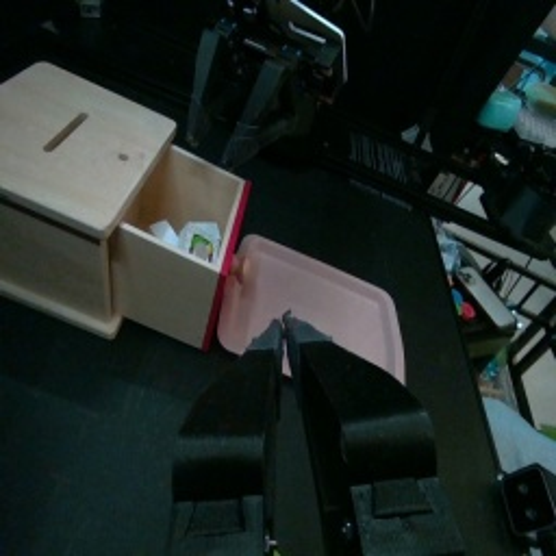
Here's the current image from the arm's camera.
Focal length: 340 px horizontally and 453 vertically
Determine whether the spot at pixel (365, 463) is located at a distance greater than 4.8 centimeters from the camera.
yes
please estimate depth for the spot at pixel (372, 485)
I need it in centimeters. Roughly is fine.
7 centimeters
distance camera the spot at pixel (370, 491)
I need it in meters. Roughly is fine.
0.07 meters
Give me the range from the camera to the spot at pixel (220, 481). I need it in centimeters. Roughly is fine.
7 centimeters
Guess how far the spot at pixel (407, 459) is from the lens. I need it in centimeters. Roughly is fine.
7 centimeters
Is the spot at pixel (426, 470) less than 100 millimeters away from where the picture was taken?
yes
